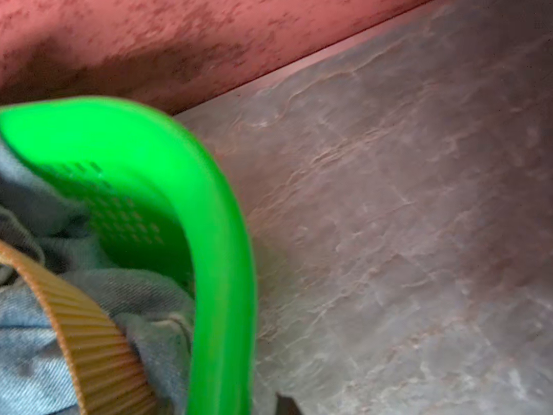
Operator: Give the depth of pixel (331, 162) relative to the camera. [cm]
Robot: It's 19.9 centimeters away.
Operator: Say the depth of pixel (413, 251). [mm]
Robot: Pixel (413, 251) sits about 176 millimeters away.
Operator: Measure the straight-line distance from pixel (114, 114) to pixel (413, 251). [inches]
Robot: About 5.7 inches.
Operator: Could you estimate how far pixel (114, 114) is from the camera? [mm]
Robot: It's about 126 millimeters away.
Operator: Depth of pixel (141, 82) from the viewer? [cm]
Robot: The camera is 20.6 centimeters from pixel (141, 82).
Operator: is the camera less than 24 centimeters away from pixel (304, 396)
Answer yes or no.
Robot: yes
